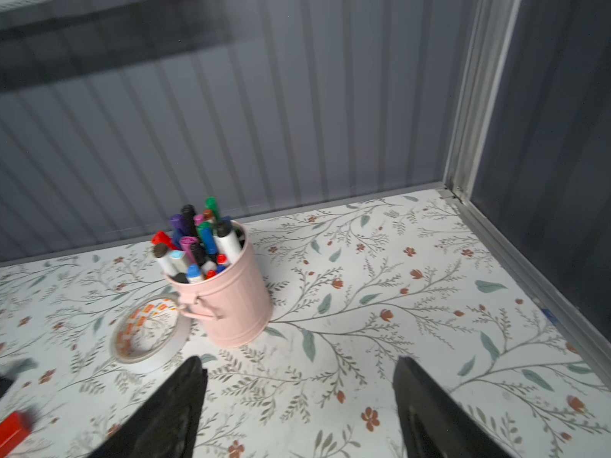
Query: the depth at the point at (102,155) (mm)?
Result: 445
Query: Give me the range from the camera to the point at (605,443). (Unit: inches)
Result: 8.3
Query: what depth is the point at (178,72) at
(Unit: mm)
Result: 377
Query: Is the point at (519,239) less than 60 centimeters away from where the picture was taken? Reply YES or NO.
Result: YES
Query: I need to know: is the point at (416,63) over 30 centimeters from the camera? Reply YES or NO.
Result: YES
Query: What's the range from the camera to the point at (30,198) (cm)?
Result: 48.5
